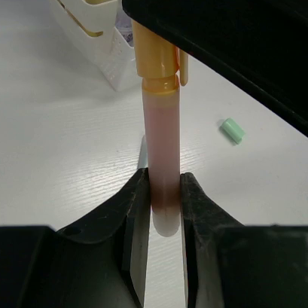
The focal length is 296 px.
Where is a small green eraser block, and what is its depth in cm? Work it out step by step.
Pixel: (232, 129)
Edge pixels: (224, 121), (242, 138)
Span in pixels = sqrt((242 - 224)**2 + (138 - 121)**2) = 25 px
Physical span ~ 4.1 cm
Depth = focal length * physical span / span in pixels = 296 * 4.1 / 25 = 48.5 cm
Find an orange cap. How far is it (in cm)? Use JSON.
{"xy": [157, 56], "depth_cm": 9.7}
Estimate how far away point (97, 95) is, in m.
0.450
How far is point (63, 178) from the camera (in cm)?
37.7
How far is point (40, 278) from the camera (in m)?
0.031
